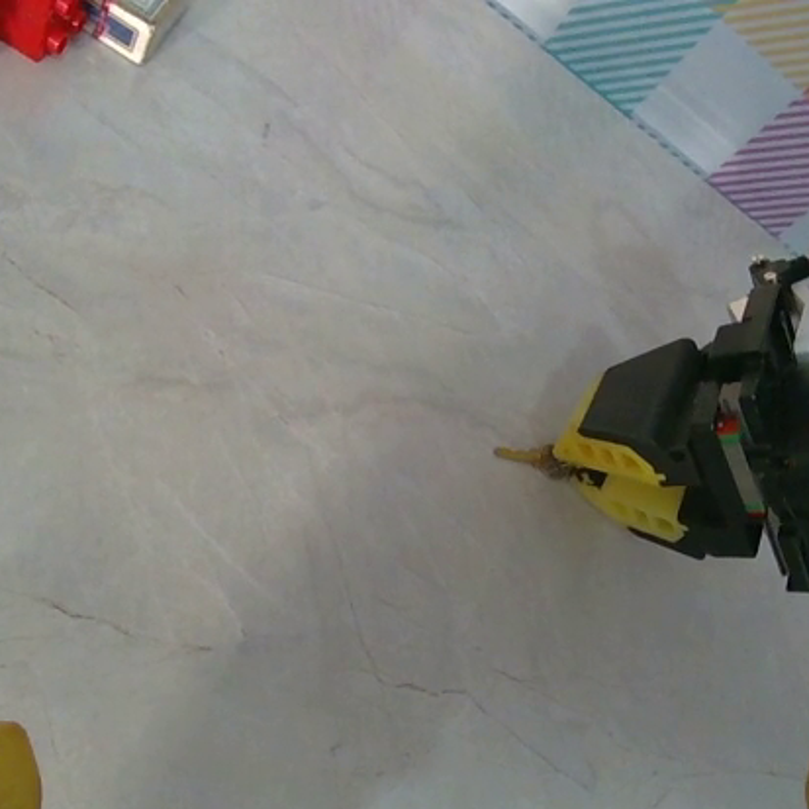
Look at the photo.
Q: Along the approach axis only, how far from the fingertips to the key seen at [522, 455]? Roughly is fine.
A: Approx. 24 centimetres.
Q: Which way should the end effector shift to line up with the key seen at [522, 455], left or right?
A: It's right for the key seen at [522, 455].
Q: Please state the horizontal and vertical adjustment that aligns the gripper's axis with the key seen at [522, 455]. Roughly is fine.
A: It's 5 centimetres to the right and 7 centimetres down.
